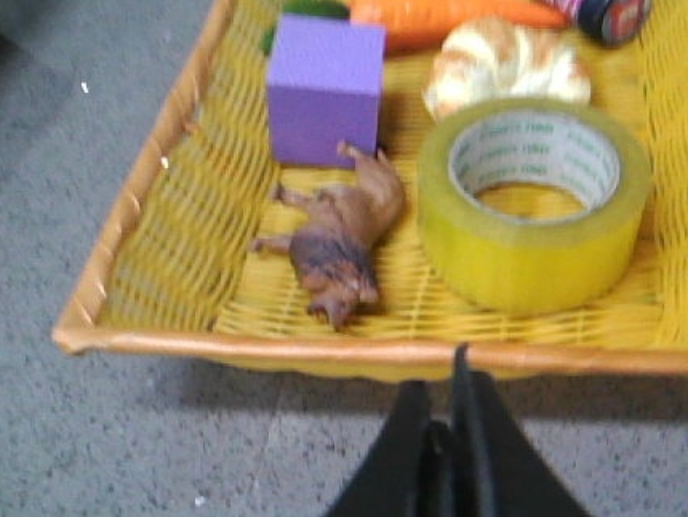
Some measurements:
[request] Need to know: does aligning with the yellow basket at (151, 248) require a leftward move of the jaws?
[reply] Yes.
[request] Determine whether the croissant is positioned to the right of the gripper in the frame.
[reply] Yes.
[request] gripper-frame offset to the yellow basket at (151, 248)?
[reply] Left by 5.2 in, down by 2.6 in, forward by 9.2 in.
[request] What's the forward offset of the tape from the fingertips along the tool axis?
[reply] 12.1 in.
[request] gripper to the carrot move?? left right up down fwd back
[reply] Left by 0.0 in, up by 0.8 in, forward by 16.7 in.
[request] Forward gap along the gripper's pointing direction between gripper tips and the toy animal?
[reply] 9.6 in.
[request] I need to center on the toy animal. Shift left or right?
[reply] Left.
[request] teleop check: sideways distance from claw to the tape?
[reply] Right by 1.9 in.
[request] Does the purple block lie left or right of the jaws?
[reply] Left.
